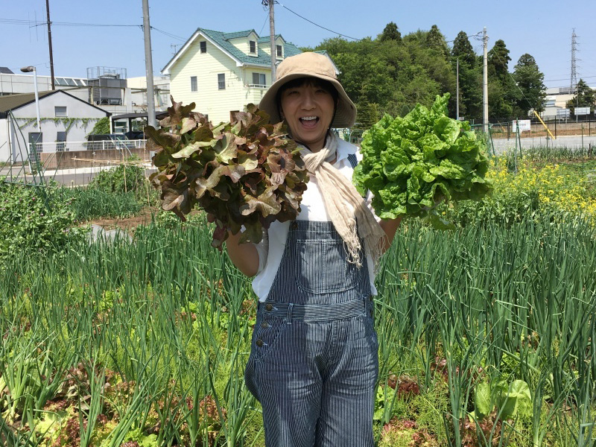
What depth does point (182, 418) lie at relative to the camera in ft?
6.81

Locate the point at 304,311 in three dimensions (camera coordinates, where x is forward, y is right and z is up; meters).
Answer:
(1.62, 0.02, -0.25)

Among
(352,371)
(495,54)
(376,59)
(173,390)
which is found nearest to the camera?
(352,371)

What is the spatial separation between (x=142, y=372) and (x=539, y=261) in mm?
2332

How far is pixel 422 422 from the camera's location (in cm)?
235

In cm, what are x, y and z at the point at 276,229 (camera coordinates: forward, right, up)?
(166, -6, -2)

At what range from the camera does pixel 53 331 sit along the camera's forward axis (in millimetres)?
2629

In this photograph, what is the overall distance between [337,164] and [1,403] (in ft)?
6.13

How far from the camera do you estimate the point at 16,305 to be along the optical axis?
3311mm

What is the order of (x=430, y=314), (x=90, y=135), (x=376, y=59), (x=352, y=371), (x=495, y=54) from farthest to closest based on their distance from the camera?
(x=495, y=54), (x=376, y=59), (x=90, y=135), (x=430, y=314), (x=352, y=371)

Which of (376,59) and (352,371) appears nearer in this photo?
(352,371)

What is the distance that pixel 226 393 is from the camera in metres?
2.19

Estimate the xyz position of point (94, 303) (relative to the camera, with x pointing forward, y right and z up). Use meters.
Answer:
(3.37, -1.23, -0.48)

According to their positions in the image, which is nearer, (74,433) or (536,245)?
(74,433)

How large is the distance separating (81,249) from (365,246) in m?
3.02

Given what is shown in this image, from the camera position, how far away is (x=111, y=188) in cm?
1043

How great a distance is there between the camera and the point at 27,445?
2.01 meters

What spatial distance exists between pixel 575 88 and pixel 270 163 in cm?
8541

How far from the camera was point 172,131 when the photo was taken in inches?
54.6

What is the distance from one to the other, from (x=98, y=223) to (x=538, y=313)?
6778mm

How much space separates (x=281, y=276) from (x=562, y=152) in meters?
18.2

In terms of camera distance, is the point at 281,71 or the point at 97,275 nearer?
the point at 281,71

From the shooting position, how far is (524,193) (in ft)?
19.7
